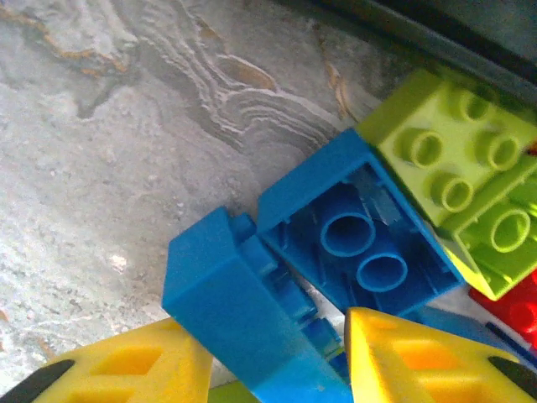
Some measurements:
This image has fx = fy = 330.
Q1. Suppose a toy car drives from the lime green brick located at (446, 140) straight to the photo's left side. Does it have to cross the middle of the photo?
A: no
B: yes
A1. B: yes

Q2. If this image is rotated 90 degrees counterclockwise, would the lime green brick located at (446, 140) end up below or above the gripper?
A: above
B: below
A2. A: above

